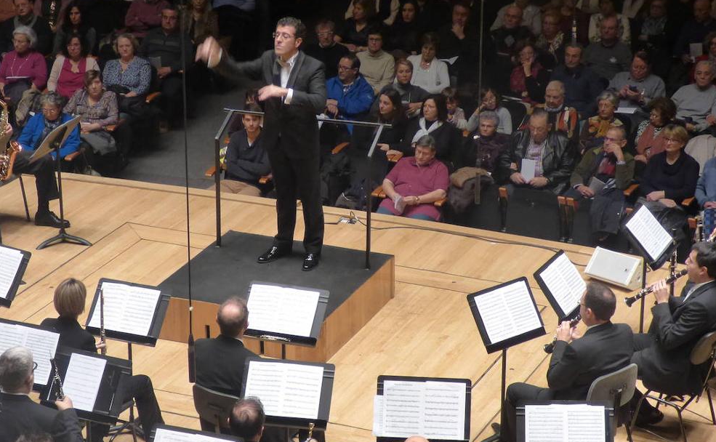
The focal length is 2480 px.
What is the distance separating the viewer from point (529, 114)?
16.8 meters

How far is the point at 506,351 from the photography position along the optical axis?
1238cm

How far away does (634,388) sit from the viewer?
10.8 m

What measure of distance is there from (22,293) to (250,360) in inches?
179

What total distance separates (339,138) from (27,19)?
3.76 metres

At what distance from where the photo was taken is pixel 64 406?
31.9 feet

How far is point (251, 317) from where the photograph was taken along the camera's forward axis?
11228mm

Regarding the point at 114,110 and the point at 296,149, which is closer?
the point at 296,149

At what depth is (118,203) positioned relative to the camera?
16.9 meters

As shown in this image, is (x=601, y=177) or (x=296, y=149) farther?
(x=601, y=177)

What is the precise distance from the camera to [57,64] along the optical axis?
19.2 m

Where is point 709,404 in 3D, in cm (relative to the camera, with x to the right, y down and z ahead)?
(170, 89, 1205)

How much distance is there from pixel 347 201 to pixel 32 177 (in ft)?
8.32

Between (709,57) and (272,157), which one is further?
(709,57)

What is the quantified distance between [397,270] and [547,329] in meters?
1.83

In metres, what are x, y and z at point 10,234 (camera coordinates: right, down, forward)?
(-2.23, 0.09, 15.91)

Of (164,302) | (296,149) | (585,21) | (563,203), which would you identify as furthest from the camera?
(585,21)

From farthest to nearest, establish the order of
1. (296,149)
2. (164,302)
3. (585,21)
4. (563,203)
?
1. (585,21)
2. (563,203)
3. (296,149)
4. (164,302)

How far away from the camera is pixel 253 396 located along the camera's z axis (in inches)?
374

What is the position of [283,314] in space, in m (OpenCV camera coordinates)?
(-0.34, 0.42, 11.22)

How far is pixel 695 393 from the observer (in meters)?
11.5

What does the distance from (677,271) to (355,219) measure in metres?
3.51

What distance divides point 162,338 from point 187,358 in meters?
0.42
